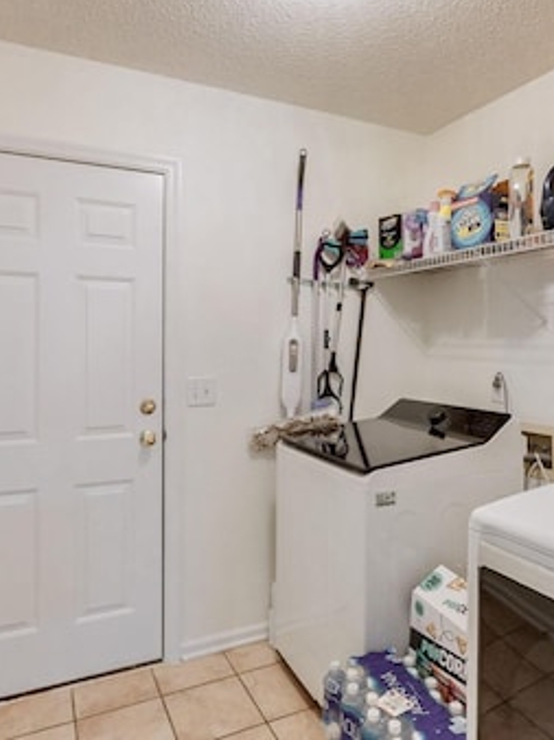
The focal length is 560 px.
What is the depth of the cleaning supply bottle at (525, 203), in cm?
187.0
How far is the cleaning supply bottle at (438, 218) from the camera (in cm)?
210.2
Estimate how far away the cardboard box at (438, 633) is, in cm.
159.8
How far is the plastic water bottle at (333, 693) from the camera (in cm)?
168.0
